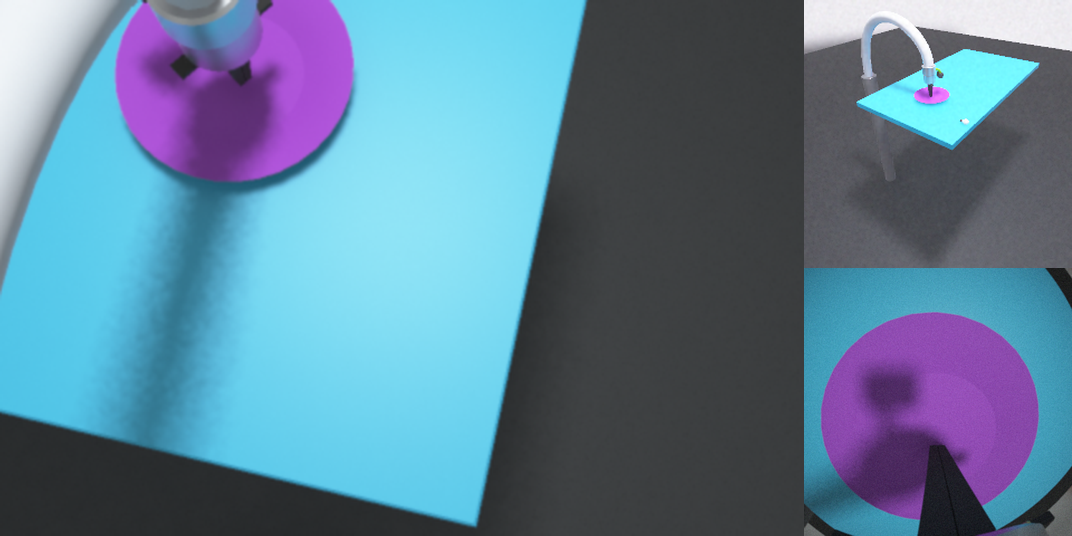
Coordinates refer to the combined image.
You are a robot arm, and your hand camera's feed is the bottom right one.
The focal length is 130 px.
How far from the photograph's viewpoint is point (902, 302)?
0.09m

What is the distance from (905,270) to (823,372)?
0.12 m

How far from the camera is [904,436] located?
0.329 feet

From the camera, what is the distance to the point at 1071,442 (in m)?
0.14

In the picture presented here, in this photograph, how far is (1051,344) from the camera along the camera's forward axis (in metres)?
0.11

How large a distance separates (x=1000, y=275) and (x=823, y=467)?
0.29 meters

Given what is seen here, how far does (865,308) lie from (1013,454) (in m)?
0.19

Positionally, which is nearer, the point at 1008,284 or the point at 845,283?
the point at 845,283

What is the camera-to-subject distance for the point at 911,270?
8.0 centimetres

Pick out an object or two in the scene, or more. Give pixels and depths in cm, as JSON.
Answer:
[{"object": "plate", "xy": [925, 405], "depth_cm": 9.8}]

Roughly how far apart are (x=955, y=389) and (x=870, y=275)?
136 mm

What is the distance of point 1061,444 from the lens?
5.46 inches

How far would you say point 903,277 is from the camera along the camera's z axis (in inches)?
3.16

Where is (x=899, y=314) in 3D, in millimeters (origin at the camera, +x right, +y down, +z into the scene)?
(-29, -70, 87)

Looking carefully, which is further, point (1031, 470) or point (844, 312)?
point (1031, 470)

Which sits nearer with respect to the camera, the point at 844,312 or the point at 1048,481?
the point at 844,312

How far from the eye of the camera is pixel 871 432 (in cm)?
9.6

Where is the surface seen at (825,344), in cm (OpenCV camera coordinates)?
(-9.9, -5.3, 8.1)
